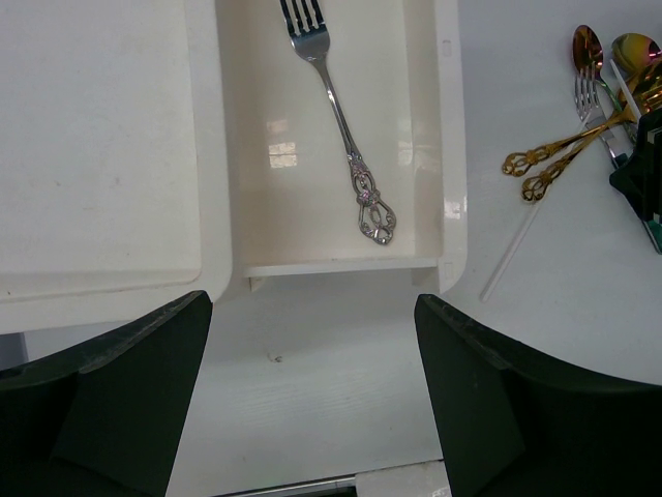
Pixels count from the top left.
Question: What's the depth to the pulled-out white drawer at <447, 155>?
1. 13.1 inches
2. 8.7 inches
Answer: 2.

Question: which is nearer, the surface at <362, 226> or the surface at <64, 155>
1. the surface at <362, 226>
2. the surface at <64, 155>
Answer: 2.

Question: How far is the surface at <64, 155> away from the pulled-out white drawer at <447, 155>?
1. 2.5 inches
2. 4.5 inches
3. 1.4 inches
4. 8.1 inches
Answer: 4.

